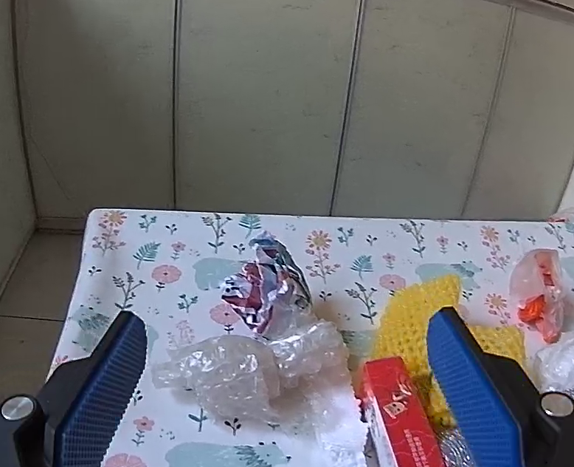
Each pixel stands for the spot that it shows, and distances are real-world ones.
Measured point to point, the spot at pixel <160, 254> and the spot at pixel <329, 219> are 15.6cm apart.
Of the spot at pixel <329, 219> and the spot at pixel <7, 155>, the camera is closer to the spot at pixel <329, 219>.
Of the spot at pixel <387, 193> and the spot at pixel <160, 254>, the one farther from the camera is the spot at pixel <387, 193>.
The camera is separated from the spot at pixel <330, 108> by 103.5cm.
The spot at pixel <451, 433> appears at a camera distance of 22.2cm.
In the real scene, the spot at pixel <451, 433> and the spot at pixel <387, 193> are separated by 101.3cm, point to point.
